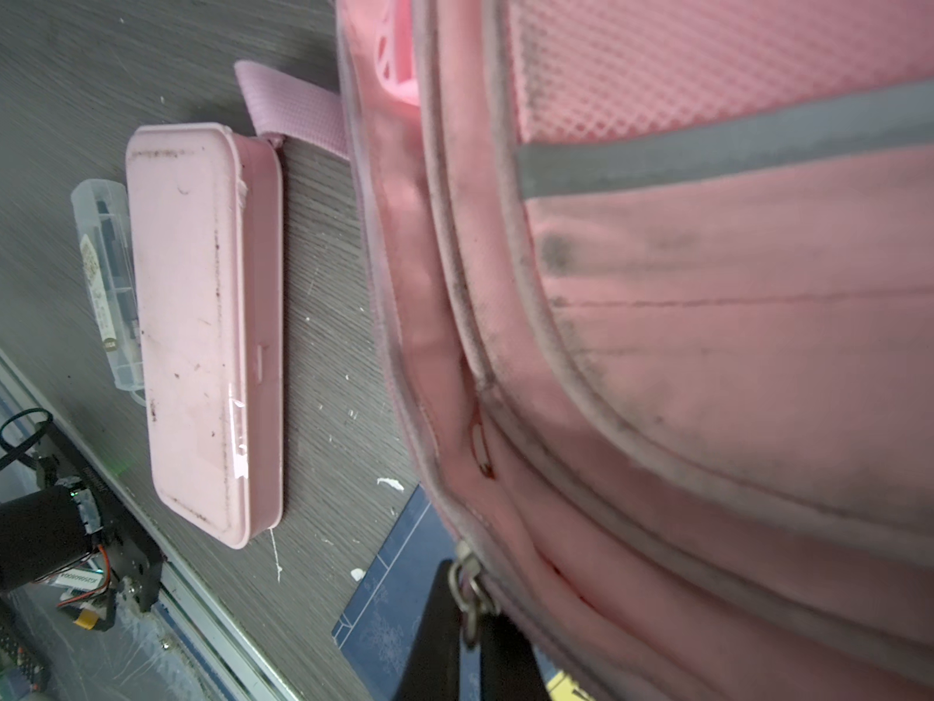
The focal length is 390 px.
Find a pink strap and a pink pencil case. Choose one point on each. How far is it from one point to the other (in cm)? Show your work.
Pink strap: pixel (291, 108), depth ≈ 17.4 cm
Pink pencil case: pixel (201, 173), depth ≈ 17.6 cm
Gap across the image ≈ 4.9 cm
Depth gap = 17.6 − 17.4 = 0.2 cm
Total distance = √(gap across the image² + depth gap²) = √(4.9² + 0.2²) = 4.9 cm
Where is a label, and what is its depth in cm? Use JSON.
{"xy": [93, 271], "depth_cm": 26.1}
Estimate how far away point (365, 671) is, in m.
0.210
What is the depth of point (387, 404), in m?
0.186
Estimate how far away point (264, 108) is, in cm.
17.3
